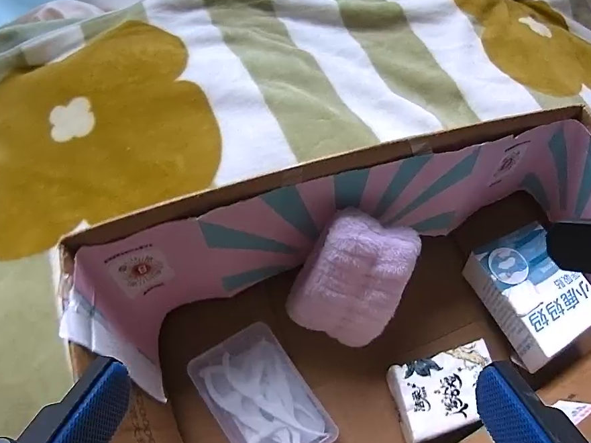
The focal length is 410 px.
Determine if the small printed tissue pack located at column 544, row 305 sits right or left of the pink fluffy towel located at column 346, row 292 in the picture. right
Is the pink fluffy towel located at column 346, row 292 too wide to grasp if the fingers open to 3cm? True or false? true
